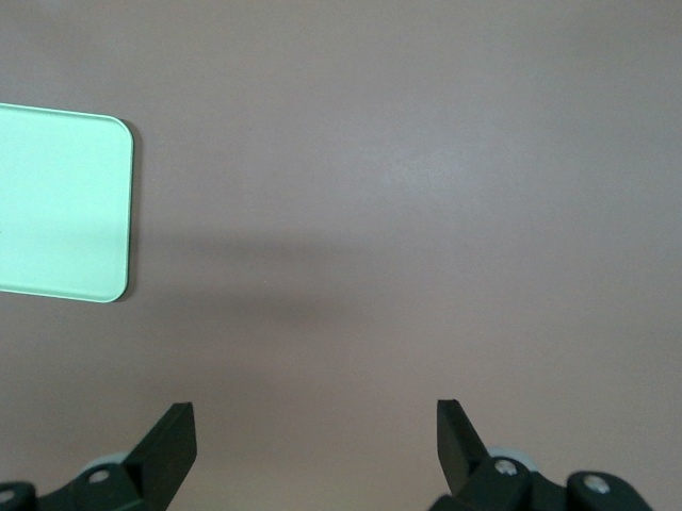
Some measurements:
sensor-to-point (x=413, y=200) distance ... 0.580 m
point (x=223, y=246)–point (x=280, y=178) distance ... 0.129 m
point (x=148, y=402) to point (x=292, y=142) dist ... 0.452 m
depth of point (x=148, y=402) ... 0.631 m
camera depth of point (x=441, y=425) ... 0.140 m
